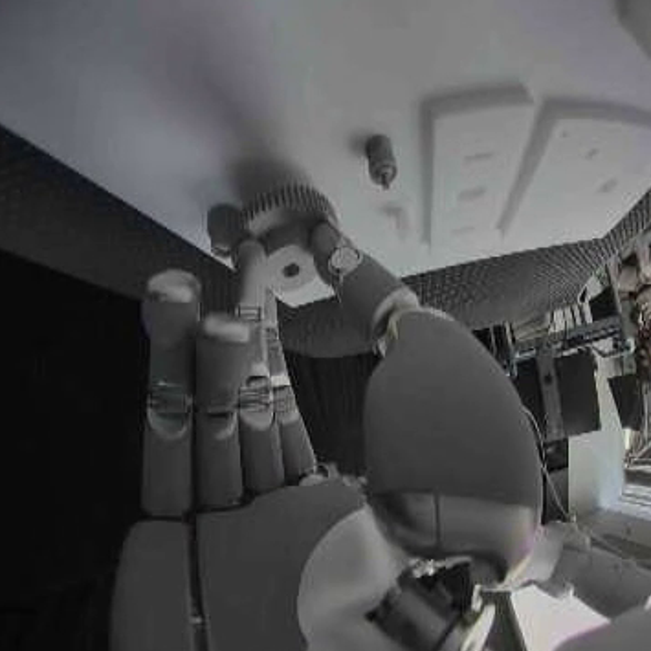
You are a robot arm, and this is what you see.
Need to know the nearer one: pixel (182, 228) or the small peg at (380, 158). The small peg at (380, 158).
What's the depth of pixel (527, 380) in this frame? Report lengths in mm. 982 millimeters.
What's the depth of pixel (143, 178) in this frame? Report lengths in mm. 102 millimeters.
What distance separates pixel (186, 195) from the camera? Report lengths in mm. 121 millimeters.
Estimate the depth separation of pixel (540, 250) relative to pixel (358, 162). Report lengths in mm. 90 millimeters.
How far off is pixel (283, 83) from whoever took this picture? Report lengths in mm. 79 millimeters.
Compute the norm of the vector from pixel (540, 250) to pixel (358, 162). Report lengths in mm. 237 millimeters.
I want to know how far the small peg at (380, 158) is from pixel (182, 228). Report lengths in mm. 127 millimeters.
